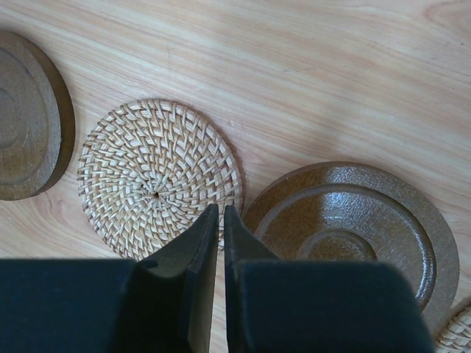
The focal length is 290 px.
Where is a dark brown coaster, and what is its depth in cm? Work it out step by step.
Position in the image: (37, 112)
Opposite edges: (37, 47), (37, 193)
Size in pixels = 193 − 47 = 146 px
Real size ≈ 9.0 cm
Depth = focal length × real size ÷ size in pixels = 290 × 9.0 ÷ 146 = 17.9 cm
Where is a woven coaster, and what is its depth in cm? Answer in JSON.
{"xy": [154, 163], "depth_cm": 16.4}
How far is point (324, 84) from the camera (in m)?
0.138
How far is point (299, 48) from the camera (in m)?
0.137
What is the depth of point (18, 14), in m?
0.171
